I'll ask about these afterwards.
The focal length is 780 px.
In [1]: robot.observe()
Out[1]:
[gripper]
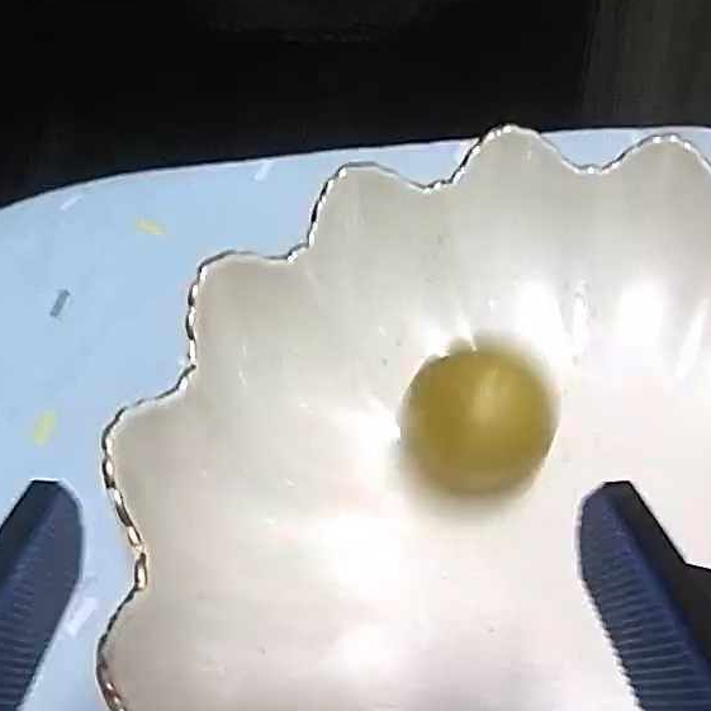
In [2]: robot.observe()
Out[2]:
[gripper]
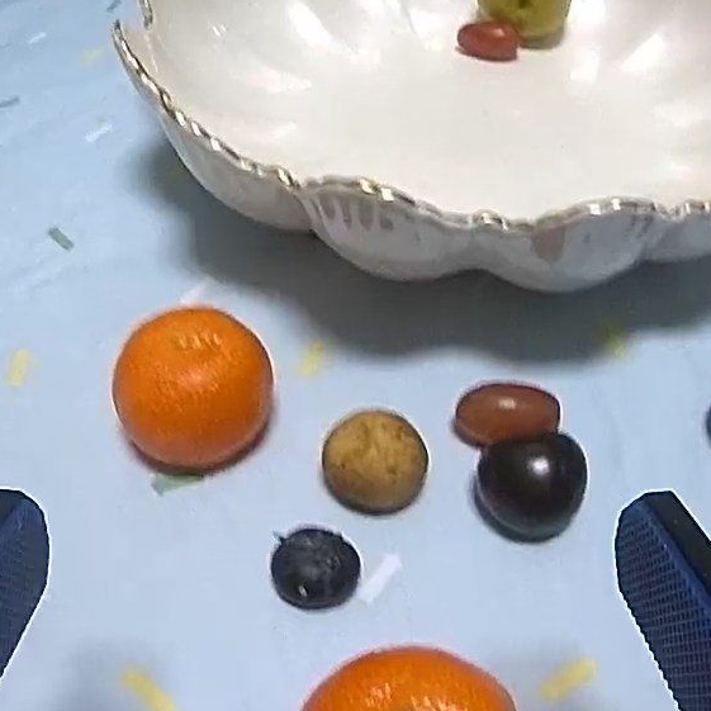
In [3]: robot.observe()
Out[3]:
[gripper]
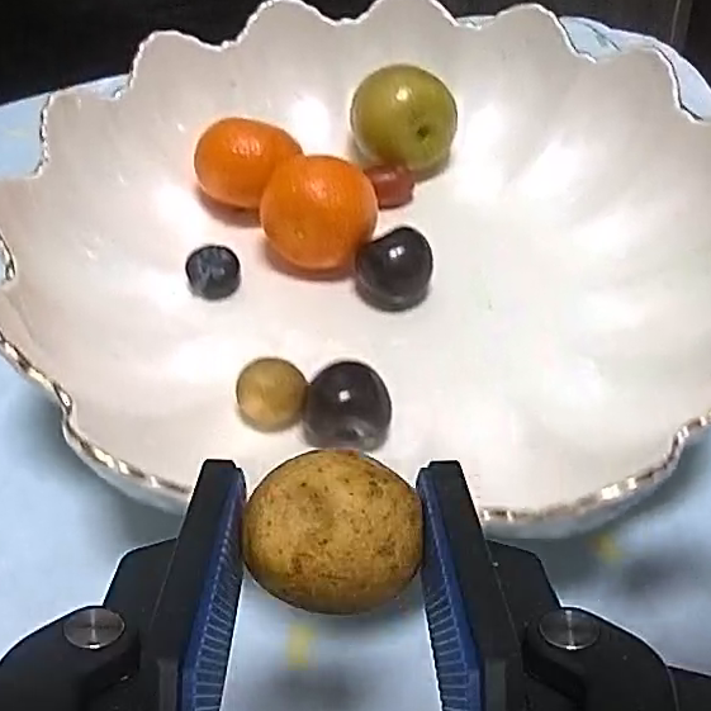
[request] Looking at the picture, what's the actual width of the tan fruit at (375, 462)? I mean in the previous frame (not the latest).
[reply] ~1.1 in
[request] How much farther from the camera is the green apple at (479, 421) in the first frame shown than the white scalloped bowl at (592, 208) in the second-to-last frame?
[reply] 1.6 in
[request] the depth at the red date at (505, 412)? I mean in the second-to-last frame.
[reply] ~8.2 in
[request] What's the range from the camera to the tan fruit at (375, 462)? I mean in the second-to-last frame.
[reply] ~7.5 in
